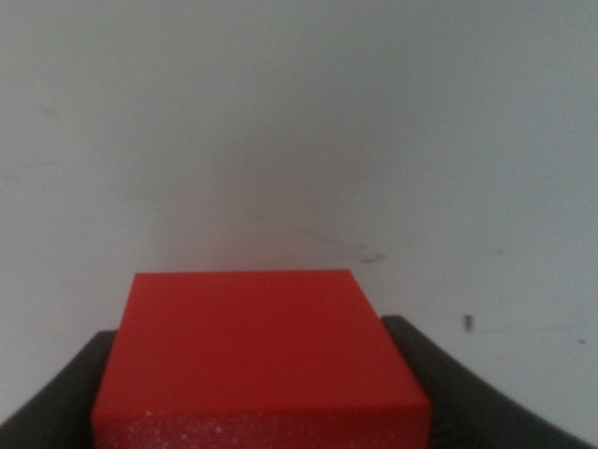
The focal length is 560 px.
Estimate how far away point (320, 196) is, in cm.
14.3
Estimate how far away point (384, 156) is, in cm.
14.0
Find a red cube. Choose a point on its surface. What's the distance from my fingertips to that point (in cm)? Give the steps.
Where the fingertips would meet: pixel (261, 362), depth ≈ 11.9 cm
Red cube: pixel (256, 362), depth ≈ 9.9 cm
Forward = object depth − fingertip depth = 9.9 − 11.9 = -2.0 cm
Right of the fingertips ≈ -0.2 cm
Down from the fingertips ≈ -0.5 cm
Distance = √(forward² + right² + down²) = √((-2.0)² + (-0.2)² + (-0.5)²) = 2.1 cm
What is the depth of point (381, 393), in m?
0.092
